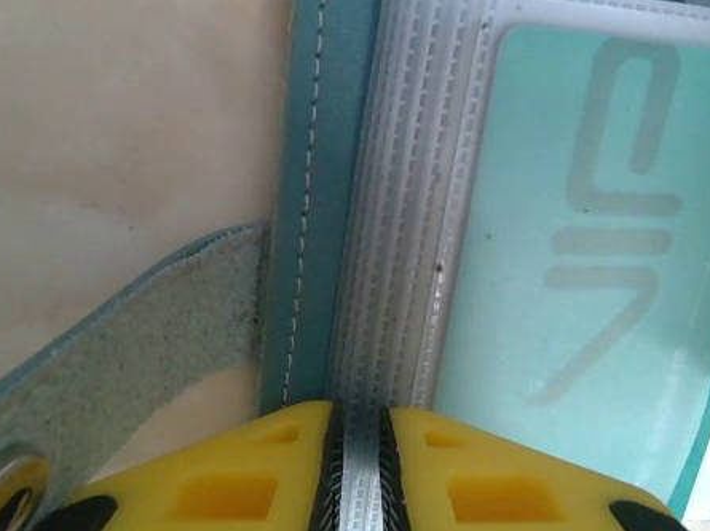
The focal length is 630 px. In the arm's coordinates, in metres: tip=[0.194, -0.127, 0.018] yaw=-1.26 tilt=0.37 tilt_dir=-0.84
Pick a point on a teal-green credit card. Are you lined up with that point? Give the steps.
Teal-green credit card: pixel (608, 297)
Where the gripper would land: (363, 435)
Gap right in the picture ≈ 0.035 m
Gap up in the picture ≈ 0.020 m
Picture right, in the arm's axes = (cos(yaw), sin(yaw)) = (cos(-1.26), sin(-1.26)) = (0.306, -0.952)
Picture up, in the arm's axes = (-sin(yaw), cos(yaw)) = (0.952, 0.306)
Move = gap right · picture right + gap up · picture up = 0.035 · (0.306, -0.952) + 0.020 · (0.952, 0.306) = (0.030, -0.027) m
Goal = tip + move = (0.194, -0.127) + (0.030, -0.027) = (0.224, -0.154) m
Distance to move = √(0.030² + (-0.027)²) = 0.040 m
Lined up (within 0.02 m)? 0.040 ≥ 0.02, so no
